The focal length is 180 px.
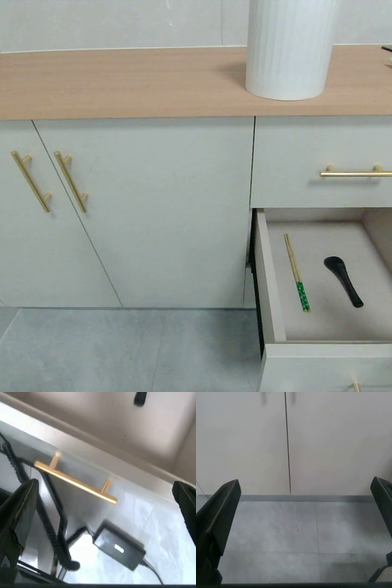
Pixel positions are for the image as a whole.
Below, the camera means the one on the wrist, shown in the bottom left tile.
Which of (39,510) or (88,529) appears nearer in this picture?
(39,510)

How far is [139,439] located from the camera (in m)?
0.376

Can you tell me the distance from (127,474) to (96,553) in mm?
657

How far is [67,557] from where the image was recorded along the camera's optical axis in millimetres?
546

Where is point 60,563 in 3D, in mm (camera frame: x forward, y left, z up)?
(541, 115, -225)

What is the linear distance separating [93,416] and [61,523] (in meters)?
0.332

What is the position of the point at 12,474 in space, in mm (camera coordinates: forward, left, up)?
(509, 248, 45)

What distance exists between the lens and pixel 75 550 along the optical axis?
2.591ft

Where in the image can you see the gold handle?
(76,478)

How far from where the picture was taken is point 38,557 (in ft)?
1.763

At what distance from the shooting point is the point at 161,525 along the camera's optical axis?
2.604 feet

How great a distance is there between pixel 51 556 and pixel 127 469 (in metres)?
0.440

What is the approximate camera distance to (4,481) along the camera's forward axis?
20.10 inches

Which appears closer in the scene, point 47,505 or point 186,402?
point 186,402

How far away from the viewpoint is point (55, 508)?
0.542m

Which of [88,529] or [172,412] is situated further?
[88,529]

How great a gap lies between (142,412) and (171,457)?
0.371 feet

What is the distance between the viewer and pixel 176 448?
37.8 cm
